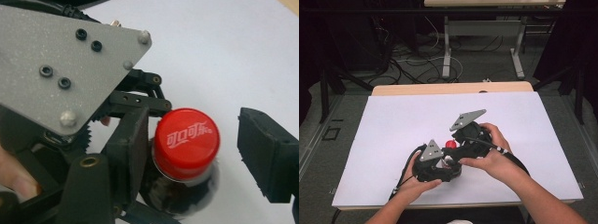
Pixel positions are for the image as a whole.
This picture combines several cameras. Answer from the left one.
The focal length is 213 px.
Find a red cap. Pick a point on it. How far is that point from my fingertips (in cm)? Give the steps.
Where the fingertips would meet: pixel (192, 123), depth ≈ 11.2 cm
Red cap: pixel (187, 141), depth ≈ 8.6 cm
Ahead = object depth − fingertip depth = 8.6 − 11.2 = -2.6 cm
Right of the fingertips ≈ -0.4 cm
Down from the fingertips ≈ 0.6 cm
Distance = √(ahead² + right² + down²) = √((-2.6)² + (-0.4)² + 0.6²) = 2.7 cm
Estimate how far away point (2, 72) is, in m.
0.06
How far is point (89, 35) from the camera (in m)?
0.07
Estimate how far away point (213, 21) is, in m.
0.42
